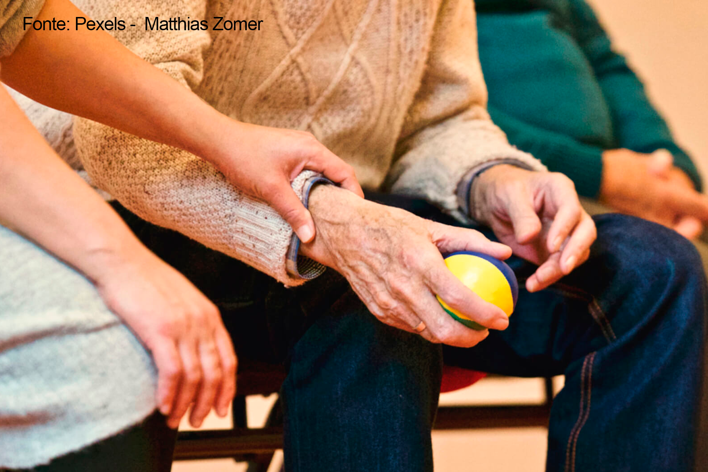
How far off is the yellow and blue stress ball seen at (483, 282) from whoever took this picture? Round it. 65 centimeters.
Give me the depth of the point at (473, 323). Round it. 64 centimeters.
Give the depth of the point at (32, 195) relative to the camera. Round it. 56 centimeters.
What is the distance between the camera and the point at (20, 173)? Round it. 56 centimeters.
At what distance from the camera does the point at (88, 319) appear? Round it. 54 centimeters.
